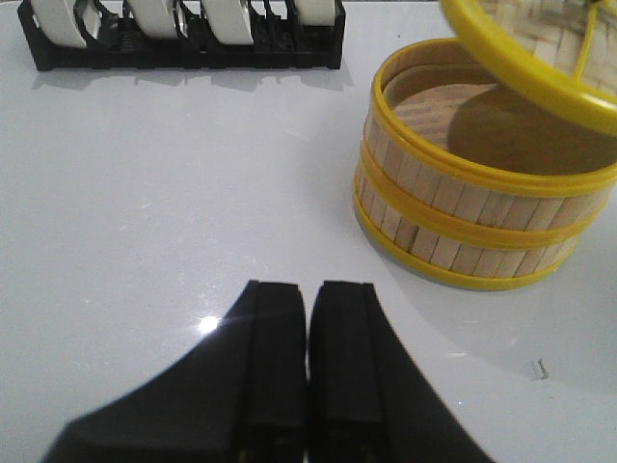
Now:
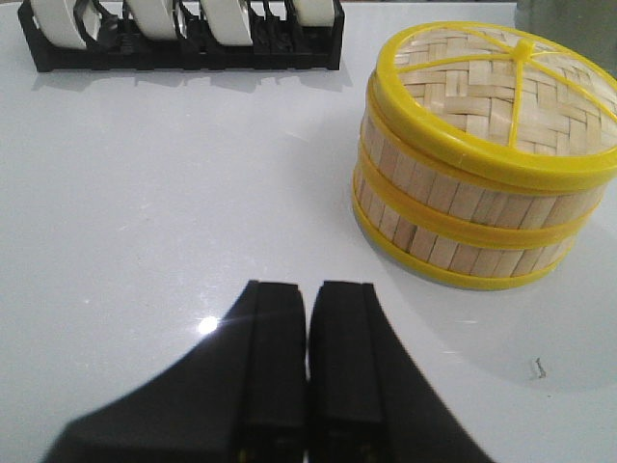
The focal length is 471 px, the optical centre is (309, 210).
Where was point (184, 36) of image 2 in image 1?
[185, 35]
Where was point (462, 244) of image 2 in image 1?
[464, 245]
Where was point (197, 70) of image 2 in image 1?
[197, 69]
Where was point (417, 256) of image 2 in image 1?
[419, 256]
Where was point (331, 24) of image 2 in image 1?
[331, 23]
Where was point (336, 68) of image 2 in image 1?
[337, 67]
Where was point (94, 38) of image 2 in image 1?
[95, 36]
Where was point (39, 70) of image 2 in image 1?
[38, 69]
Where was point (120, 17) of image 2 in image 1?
[121, 16]
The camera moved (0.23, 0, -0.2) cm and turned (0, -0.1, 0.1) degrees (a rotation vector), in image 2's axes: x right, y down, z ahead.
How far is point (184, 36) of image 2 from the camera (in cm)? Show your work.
Same point in image 1: (185, 35)
Lens distortion: small
Corrected for the turn = (185, 35) rotated by (0, 0.1, -0.1) degrees = (186, 35)
Parallax in x = 186 - 184 = 2 px, too small to triangulate
Depth ≈ 62.8 cm
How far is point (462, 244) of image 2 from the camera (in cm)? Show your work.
Same point in image 1: (464, 245)
Lens distortion: small
Corrected for the turn = (464, 245) rotated by (0, 0.1, -0.1) degrees = (465, 245)
Parallax in x = 465 - 462 = 3 px, too small to triangulate
Depth ≈ 38.0 cm
